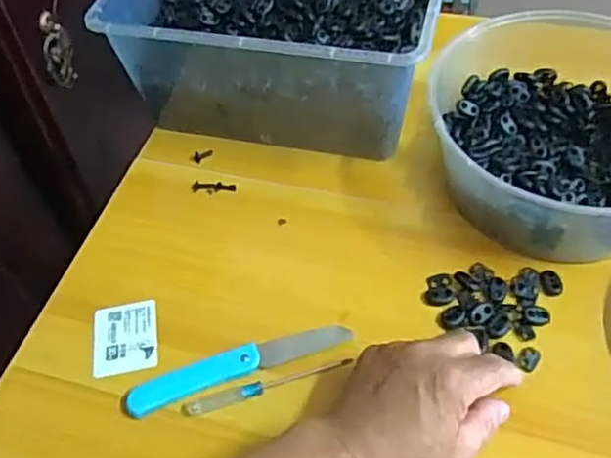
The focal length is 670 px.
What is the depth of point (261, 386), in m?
0.484
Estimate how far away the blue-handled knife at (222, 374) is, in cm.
49.9
